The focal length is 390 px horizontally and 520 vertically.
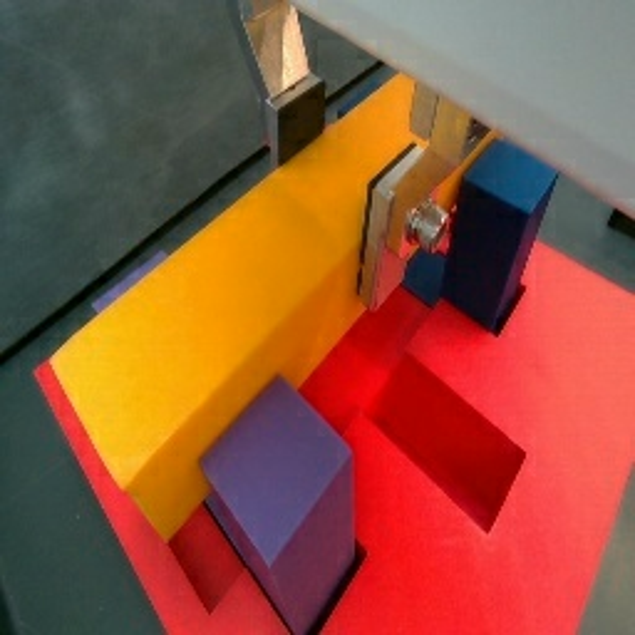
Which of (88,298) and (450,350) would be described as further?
(88,298)

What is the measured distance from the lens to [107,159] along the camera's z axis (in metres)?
0.309

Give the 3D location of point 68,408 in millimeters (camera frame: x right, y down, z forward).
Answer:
(-116, 32, 185)

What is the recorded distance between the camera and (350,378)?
19.5 centimetres

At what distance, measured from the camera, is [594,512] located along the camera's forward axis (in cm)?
14.7

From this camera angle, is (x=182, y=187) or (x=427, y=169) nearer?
(x=427, y=169)

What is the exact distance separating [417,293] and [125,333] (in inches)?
6.37

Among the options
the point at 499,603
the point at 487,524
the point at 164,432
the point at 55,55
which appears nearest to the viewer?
the point at 164,432

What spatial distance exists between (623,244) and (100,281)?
15.95 inches

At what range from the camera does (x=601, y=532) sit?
14.3 cm

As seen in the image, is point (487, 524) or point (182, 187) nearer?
point (487, 524)

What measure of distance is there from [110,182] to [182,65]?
103 mm

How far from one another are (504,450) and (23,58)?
0.368 meters

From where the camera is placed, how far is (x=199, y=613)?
138 mm

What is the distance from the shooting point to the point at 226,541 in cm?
15.9

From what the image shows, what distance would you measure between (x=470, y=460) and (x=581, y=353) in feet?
0.211

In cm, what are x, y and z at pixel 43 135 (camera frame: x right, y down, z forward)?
(-20.0, -10.4, 28.8)

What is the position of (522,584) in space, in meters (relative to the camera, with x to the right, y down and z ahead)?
(0.075, 0.070, 0.136)

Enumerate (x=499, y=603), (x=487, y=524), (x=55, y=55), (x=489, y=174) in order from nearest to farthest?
(x=499, y=603)
(x=489, y=174)
(x=487, y=524)
(x=55, y=55)

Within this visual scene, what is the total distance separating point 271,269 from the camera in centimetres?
11.4

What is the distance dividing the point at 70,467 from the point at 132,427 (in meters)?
0.180

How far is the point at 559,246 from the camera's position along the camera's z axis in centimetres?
29.3

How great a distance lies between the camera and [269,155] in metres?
0.384
